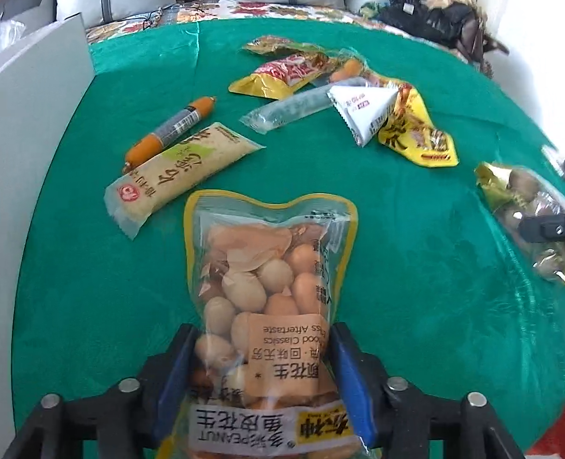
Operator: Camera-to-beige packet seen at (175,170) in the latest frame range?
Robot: 15.6cm
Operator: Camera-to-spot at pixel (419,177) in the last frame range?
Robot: 20.1cm
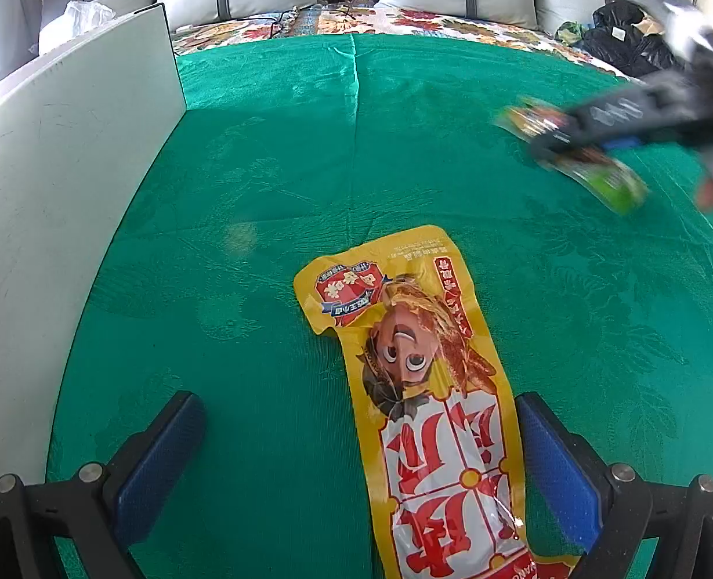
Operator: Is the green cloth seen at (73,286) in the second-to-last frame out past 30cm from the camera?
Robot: Nope
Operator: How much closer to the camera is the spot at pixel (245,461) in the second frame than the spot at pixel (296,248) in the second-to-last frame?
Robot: 2.4cm
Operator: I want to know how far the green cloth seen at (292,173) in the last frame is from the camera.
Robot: 18.6cm
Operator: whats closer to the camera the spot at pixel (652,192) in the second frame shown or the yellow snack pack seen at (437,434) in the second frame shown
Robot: The yellow snack pack seen at (437,434) in the second frame shown
